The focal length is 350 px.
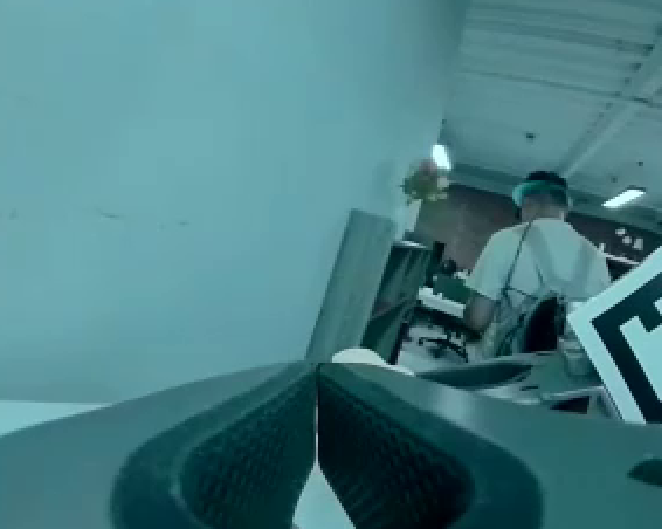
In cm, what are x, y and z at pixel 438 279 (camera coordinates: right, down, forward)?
(114.1, 18.0, 374.9)

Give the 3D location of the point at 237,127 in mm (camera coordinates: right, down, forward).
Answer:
(-134, -192, 464)

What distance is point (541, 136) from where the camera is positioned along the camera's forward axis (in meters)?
3.476

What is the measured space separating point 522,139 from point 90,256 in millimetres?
4427

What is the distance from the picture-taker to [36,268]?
284 mm

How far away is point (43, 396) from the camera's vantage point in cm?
32.9

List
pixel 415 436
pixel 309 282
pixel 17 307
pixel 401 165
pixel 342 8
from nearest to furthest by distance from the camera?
1. pixel 415 436
2. pixel 17 307
3. pixel 342 8
4. pixel 309 282
5. pixel 401 165

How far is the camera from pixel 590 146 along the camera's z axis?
3.048 metres

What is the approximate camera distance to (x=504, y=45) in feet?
7.068

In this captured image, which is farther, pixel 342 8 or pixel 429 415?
pixel 342 8

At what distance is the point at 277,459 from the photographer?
95 millimetres

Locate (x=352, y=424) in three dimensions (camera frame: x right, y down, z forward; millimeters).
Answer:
(6, 45, 99)

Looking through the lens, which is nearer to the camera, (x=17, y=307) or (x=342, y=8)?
(x=17, y=307)

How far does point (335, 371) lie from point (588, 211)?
549.0cm

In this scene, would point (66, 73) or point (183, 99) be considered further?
point (183, 99)

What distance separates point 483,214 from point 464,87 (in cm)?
199.7

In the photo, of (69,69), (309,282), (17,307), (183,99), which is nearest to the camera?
(69,69)

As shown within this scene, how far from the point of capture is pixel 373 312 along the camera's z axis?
1.053 meters

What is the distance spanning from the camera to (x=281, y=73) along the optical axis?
1.645 ft

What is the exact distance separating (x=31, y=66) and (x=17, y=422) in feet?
1.003

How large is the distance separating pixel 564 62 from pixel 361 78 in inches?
93.06

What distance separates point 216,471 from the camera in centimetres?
7.3

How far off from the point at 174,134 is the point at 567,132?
4.010 metres
